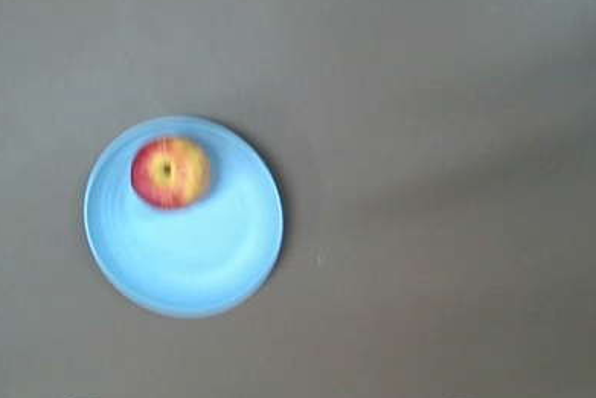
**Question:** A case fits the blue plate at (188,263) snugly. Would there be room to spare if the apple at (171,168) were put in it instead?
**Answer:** yes

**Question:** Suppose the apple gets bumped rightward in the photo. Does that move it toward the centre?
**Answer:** yes

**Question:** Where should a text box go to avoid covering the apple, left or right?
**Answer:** right

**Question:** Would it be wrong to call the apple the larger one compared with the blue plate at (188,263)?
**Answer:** yes

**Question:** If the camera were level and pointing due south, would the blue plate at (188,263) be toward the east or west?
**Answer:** east

